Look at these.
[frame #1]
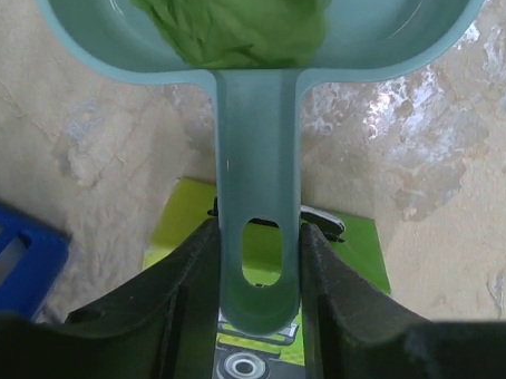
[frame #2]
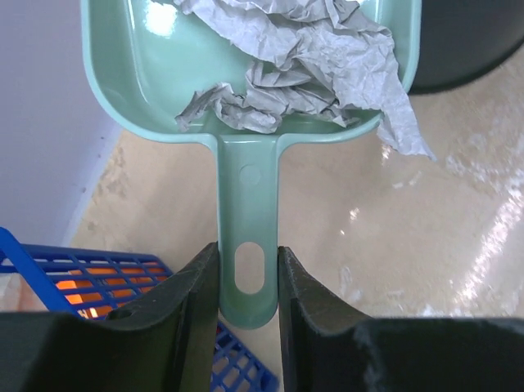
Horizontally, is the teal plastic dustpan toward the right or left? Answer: left
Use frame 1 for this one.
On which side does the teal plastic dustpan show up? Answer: right
